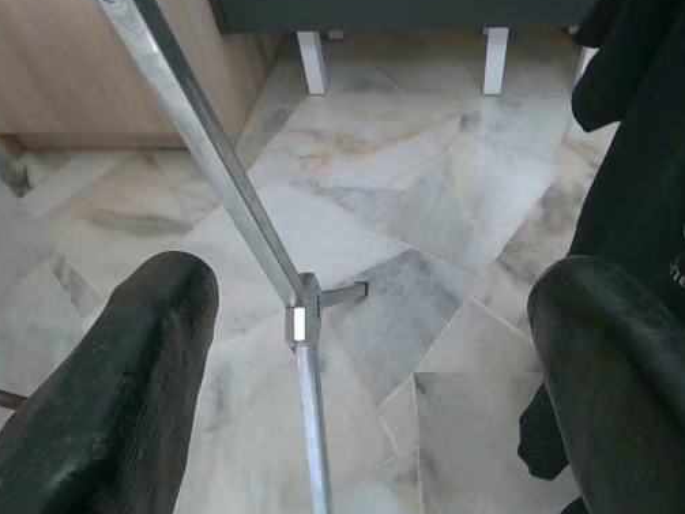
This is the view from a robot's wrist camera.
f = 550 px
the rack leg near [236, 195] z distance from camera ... 35.8 centimeters
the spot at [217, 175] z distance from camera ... 33.6 centimeters
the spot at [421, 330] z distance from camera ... 87.3 centimeters
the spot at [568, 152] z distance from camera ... 105.4 centimeters
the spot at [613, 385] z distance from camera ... 7.7 centimeters
